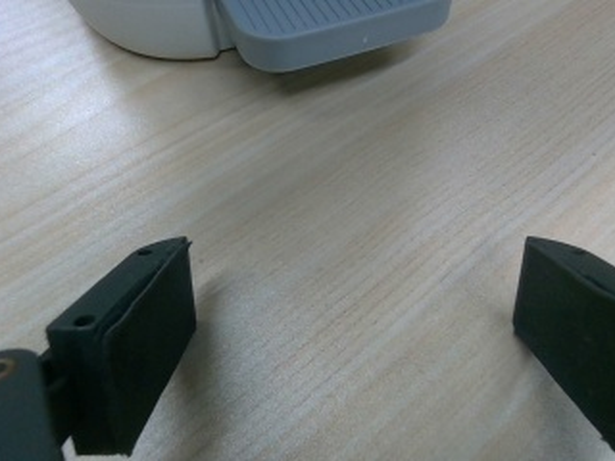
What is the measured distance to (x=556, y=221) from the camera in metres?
0.115

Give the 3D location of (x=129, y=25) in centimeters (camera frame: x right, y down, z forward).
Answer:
(-5.6, -6.5, 13.4)

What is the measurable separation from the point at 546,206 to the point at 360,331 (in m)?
0.066

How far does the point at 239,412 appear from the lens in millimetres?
93

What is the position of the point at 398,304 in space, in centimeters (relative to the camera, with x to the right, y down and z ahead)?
(2.3, 1.9, 10.4)

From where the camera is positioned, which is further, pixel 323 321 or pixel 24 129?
pixel 24 129

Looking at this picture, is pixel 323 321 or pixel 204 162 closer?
pixel 323 321

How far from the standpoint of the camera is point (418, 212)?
0.117m

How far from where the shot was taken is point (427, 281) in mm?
107

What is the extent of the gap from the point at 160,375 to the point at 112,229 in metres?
0.056

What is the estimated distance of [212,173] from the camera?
0.125 meters

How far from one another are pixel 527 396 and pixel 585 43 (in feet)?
0.445

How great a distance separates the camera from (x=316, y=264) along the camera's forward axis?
0.361 feet

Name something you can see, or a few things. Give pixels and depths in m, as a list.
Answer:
- grey foot pedal (329, 29): 0.112 m

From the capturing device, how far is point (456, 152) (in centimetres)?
12.7

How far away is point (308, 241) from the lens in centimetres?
11.3

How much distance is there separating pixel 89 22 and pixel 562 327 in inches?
6.49
